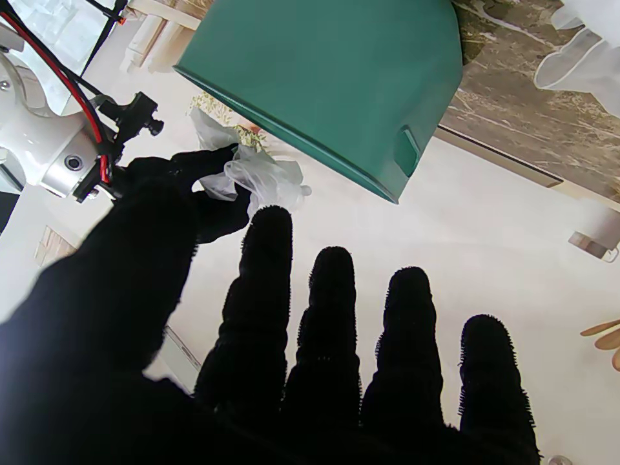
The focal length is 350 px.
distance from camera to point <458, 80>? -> Approx. 0.349 m.
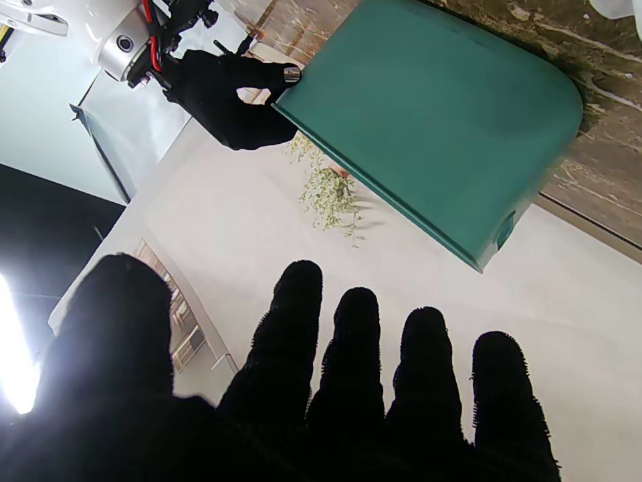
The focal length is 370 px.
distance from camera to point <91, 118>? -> Approx. 2.423 m.
